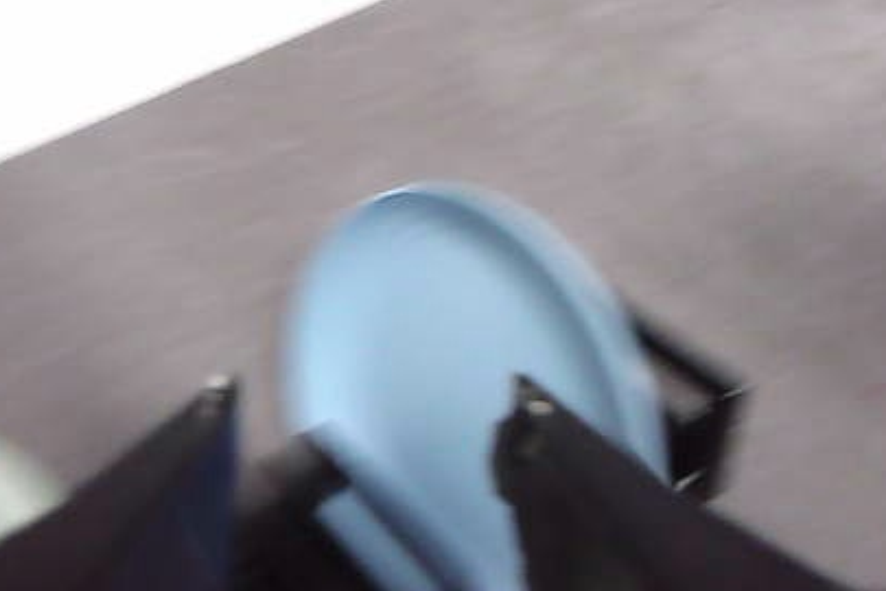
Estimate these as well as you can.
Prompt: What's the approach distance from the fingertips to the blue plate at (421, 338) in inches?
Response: 12 inches.

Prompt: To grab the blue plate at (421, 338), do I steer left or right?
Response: Right.

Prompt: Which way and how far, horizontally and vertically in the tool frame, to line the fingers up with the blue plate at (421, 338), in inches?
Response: Right by 1 inch and down by 6 inches.

